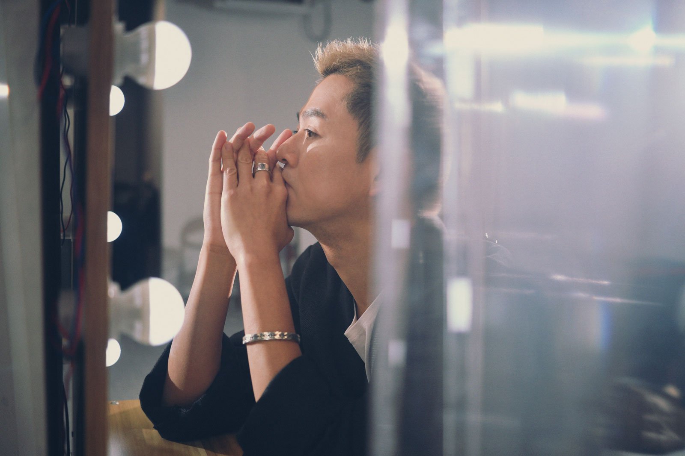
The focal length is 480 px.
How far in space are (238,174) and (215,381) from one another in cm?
38

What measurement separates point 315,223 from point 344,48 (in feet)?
1.12

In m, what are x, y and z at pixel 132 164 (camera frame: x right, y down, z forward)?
(-0.38, -0.11, 0.86)

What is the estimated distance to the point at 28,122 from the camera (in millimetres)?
690

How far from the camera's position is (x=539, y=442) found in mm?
513

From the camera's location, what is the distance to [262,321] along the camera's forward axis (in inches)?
30.5

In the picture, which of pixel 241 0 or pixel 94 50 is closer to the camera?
pixel 94 50

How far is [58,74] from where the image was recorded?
71cm

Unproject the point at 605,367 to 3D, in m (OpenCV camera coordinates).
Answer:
(0.27, 0.15, 0.50)

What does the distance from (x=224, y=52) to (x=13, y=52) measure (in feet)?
1.08

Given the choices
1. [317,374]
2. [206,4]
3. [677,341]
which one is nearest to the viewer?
[677,341]

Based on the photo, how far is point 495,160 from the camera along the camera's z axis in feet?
1.69

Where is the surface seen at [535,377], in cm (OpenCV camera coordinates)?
(21, 16, 51)

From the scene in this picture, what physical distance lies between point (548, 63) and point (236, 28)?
595 mm

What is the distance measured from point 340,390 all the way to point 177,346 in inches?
12.2

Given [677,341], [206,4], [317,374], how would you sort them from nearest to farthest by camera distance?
1. [677,341]
2. [317,374]
3. [206,4]

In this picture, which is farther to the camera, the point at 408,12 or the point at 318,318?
the point at 318,318

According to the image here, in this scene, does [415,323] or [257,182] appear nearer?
[415,323]

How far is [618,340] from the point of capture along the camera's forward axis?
1.64 ft

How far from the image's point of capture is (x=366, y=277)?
989 mm

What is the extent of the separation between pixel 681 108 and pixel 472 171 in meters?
0.22

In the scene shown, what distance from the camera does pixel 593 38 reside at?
1.60 ft

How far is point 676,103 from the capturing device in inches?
19.3
